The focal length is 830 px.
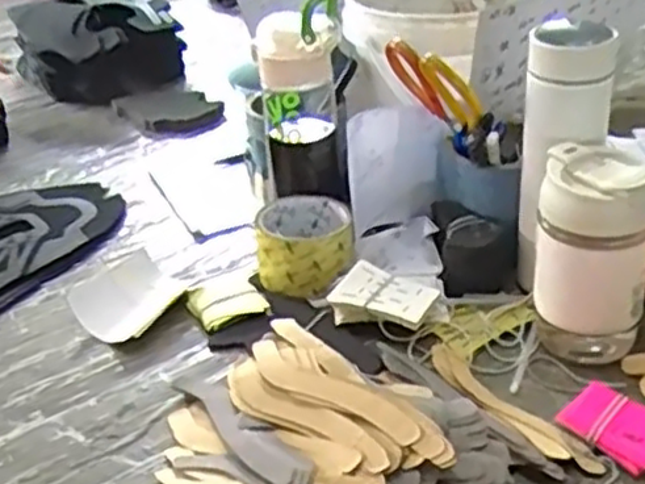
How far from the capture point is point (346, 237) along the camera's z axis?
2.402ft

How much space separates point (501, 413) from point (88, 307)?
37.8 centimetres

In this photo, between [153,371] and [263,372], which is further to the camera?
[153,371]

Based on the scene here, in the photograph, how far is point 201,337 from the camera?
2.321ft

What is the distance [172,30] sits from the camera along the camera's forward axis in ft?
3.864

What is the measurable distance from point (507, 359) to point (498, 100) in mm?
275

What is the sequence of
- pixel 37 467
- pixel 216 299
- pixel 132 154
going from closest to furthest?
pixel 37 467 < pixel 216 299 < pixel 132 154

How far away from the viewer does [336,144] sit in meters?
0.753

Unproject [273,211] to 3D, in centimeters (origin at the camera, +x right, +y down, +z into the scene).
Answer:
(-4.5, -2.8, 77.1)

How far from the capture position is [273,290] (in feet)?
2.457

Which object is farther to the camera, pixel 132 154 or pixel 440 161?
pixel 132 154

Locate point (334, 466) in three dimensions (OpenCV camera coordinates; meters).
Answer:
(0.008, 0.147, 0.549)

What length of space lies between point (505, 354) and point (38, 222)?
514mm

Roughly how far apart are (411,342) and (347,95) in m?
0.301

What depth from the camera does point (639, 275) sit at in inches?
23.64

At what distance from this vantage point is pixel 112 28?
1.144 metres

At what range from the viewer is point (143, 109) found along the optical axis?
1.123 metres

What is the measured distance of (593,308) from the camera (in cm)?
61.2

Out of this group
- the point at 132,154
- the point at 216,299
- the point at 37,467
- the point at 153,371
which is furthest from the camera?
the point at 132,154

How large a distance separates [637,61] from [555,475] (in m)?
0.773

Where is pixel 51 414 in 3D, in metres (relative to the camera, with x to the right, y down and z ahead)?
(-0.205, 0.131, 0.642)

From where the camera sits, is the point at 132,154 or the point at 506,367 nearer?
the point at 506,367

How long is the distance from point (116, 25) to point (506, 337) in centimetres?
75.4
